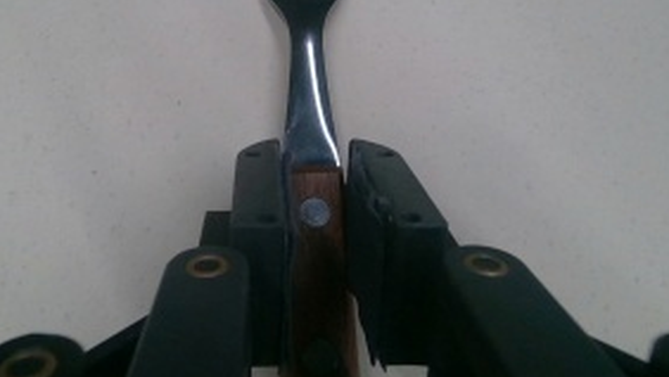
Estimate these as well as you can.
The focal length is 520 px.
### Estimate how far from the lens the wooden handle located at x=314, y=259 is. Roughly is fine. Don't use digits.
Nine centimetres.

### the depth at the spot at x=217, y=288? Roughly is fine. Don't use digits.
Six centimetres.

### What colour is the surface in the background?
Pale grey or off-white

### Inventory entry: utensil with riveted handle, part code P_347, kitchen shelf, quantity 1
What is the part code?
P_347

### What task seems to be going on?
The gripper seems to be grasping or releasing a utensil by its handle.

### Not the pixel distance, the real one: how far is the spot at x=217, y=288 from the wooden handle located at x=314, y=259? Roughly is fine. Don't use digits.
Three centimetres.

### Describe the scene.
A dark gripper with two jaws reaches in from the bottom of the view, on either side of a utensil with a brown wooden handle and a shiny metal neck. The far end of the utensil is cut off at the top of the photo. Behind it is a plain, pale, lightly speckled surface.

